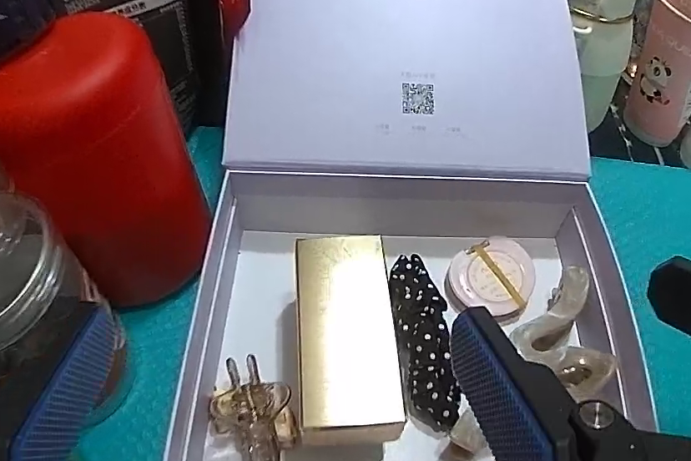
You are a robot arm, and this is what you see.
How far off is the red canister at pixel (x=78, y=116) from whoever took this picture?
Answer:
20.9 cm
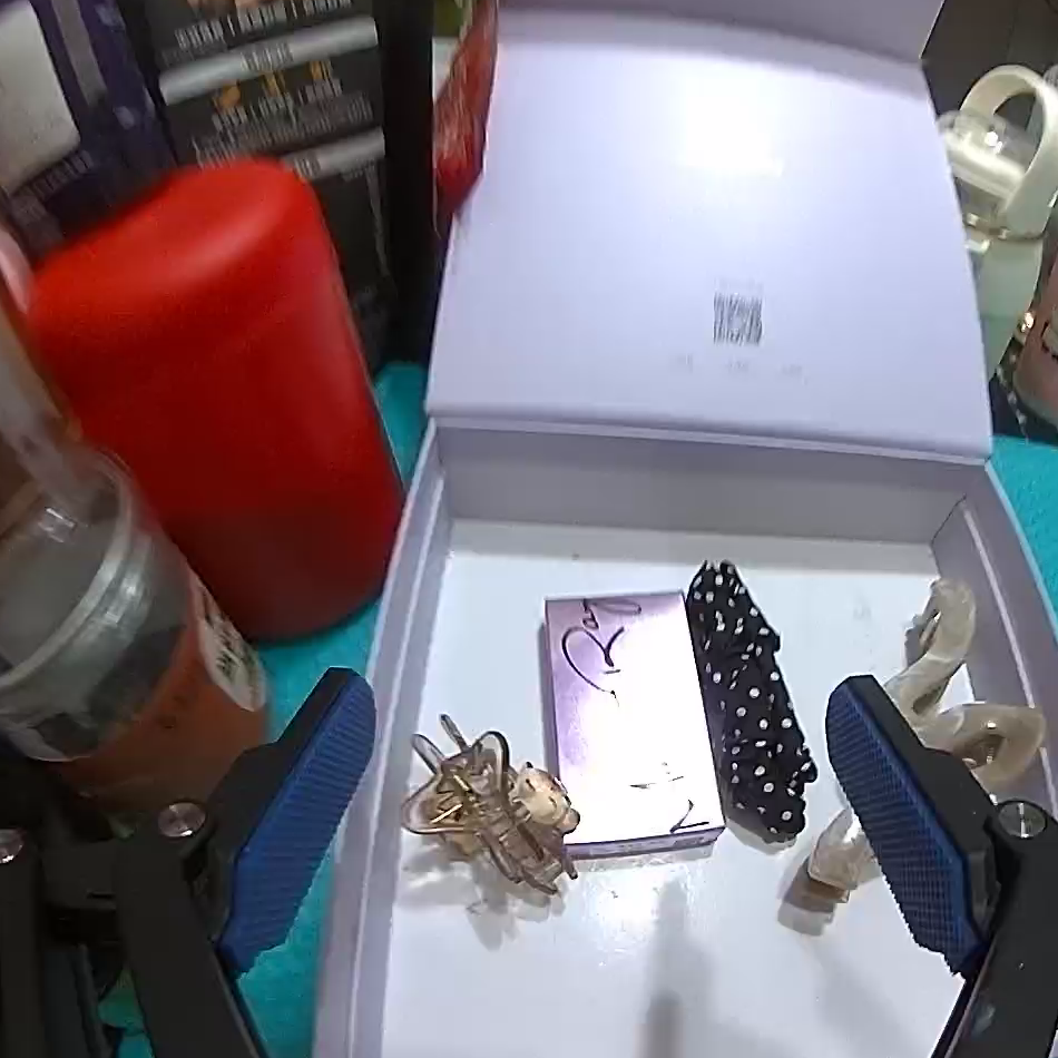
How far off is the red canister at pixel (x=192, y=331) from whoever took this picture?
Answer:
14.8 cm
